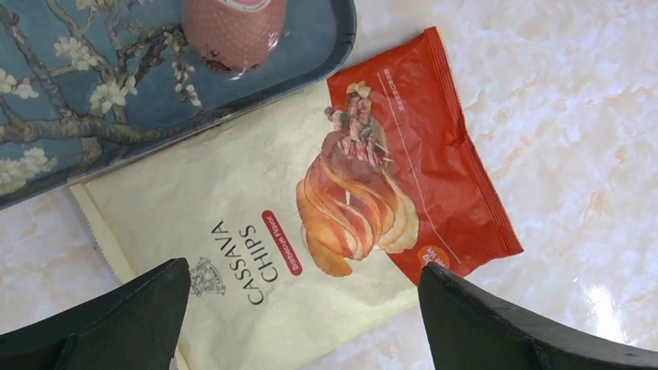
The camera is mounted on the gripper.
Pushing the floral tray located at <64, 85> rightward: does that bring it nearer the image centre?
yes
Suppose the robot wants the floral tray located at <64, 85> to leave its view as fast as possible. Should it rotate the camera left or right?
right
